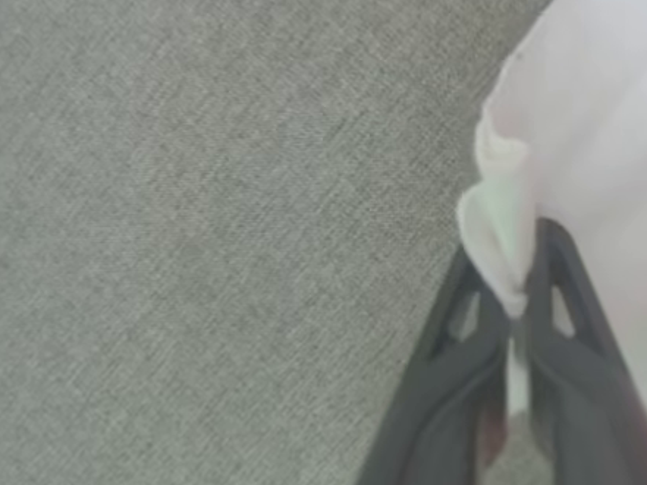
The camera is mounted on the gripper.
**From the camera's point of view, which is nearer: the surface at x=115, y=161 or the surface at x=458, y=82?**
the surface at x=458, y=82

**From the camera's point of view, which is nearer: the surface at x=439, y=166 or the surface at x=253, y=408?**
the surface at x=439, y=166

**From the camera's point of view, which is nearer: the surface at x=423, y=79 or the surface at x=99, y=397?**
the surface at x=423, y=79

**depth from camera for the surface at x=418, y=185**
182 mm

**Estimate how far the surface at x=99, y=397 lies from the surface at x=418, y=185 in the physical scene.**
113 mm

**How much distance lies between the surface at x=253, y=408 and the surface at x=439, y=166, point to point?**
83 mm

